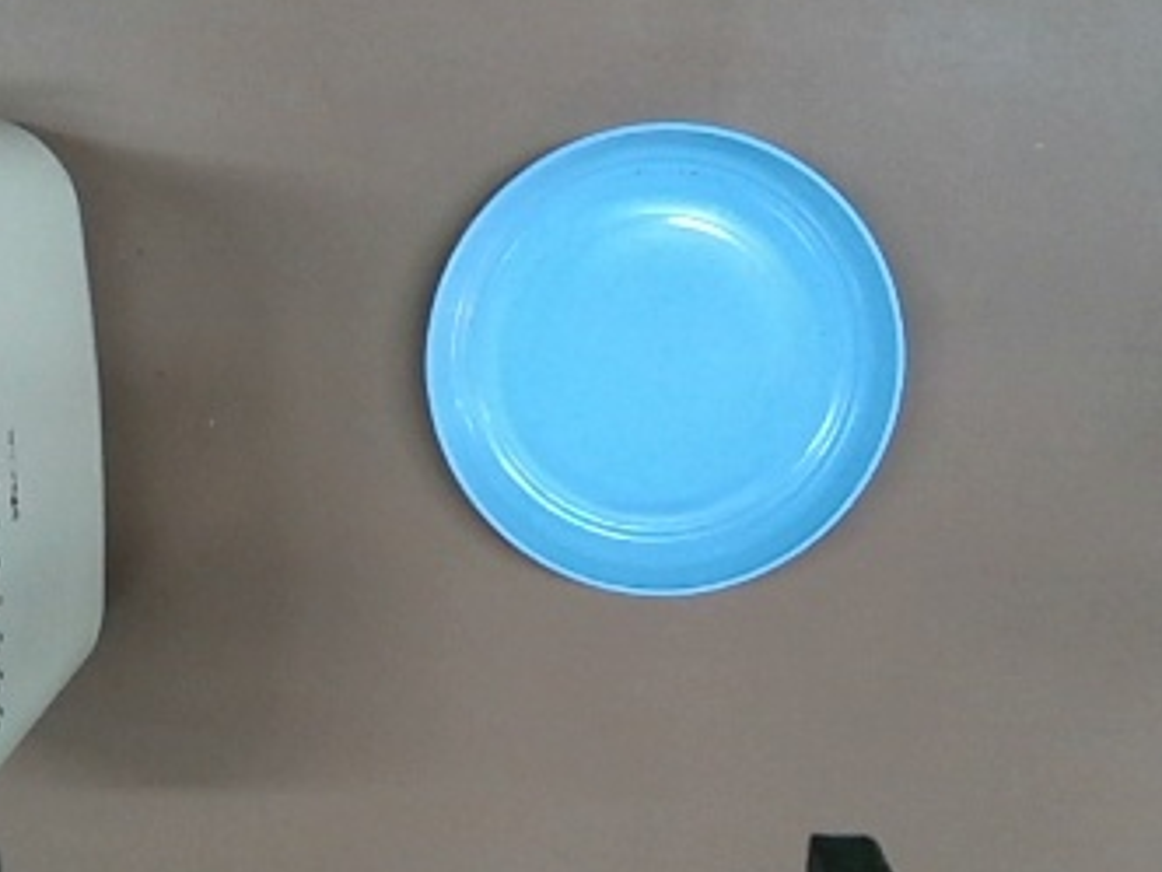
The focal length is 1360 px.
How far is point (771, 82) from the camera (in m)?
0.57
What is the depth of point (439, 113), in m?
0.57
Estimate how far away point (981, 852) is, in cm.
62.3
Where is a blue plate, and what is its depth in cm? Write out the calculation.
Location: (666, 327)
Edges: (428, 358), (904, 358)
Size in pixels = 904 - 428 = 476 px
True size ~ 19.9 cm
Distance from the camera = focal length * true size / size in pixels = 1360 * 19.9 / 476 = 56.9 cm
